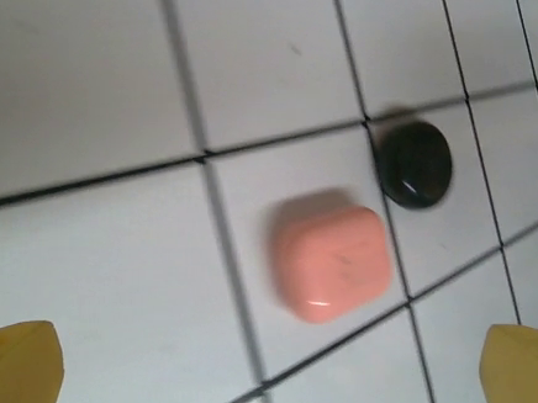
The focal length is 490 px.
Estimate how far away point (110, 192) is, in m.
0.178
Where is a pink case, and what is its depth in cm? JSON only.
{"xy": [330, 260], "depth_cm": 20.7}
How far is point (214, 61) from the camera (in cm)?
21.1
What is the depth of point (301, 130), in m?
0.234
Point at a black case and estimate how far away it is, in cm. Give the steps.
Location: (416, 163)
Edges: (404, 124), (425, 207)
Span in pixels = sqrt((425 - 404)**2 + (207 - 124)**2) = 86 px
Real span ~ 4.5 cm
Distance from the camera = focal length * real span / span in pixels = 490 * 4.5 / 86 = 25.6 cm
